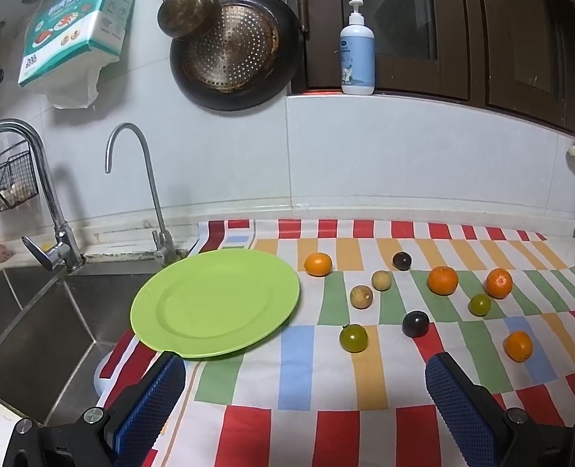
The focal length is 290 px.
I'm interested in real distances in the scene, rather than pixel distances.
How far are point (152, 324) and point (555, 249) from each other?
73.0 cm

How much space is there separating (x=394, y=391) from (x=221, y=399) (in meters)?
0.157

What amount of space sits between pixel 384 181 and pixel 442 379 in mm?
470

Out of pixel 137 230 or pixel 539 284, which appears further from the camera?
pixel 137 230

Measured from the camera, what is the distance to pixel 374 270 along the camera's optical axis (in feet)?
1.336

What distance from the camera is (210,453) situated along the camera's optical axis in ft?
0.580

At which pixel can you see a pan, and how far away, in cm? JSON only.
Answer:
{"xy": [233, 58], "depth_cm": 40.1}

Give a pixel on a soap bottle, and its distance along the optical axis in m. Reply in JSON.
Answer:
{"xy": [357, 55], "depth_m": 0.426}

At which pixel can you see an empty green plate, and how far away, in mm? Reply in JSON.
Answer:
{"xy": [216, 302], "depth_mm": 357}

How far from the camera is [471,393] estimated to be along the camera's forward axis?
0.215ft

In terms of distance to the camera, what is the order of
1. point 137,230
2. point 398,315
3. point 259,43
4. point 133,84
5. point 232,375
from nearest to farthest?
point 232,375, point 398,315, point 259,43, point 133,84, point 137,230

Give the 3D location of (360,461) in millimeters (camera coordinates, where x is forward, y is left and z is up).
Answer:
(164, -53, -169)

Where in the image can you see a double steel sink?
[29, 328]

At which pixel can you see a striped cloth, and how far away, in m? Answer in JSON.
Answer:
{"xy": [261, 447], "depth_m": 0.183}

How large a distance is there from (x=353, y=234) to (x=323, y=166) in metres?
0.133

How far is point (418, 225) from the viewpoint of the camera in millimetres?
513

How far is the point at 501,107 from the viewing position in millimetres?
470

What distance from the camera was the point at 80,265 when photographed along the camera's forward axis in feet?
1.755

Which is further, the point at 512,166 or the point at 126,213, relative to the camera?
the point at 126,213

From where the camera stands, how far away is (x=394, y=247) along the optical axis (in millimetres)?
466

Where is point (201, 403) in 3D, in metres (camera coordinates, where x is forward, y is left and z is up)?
(0.224, 0.081, -0.150)

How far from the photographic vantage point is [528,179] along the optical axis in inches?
18.23
